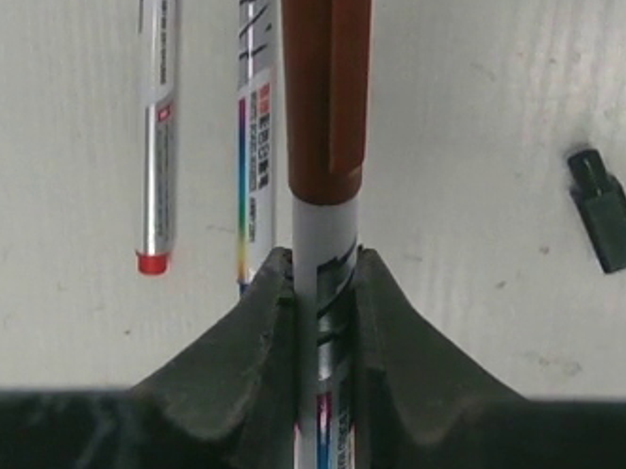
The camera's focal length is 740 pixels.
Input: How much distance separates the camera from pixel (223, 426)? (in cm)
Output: 6.5 cm
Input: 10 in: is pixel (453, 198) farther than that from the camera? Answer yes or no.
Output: No
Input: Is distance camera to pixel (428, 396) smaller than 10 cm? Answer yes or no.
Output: Yes
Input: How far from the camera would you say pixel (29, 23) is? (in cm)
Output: 21.6 cm
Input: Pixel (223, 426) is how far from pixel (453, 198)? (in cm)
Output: 15.6 cm
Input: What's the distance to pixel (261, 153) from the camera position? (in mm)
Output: 209 mm
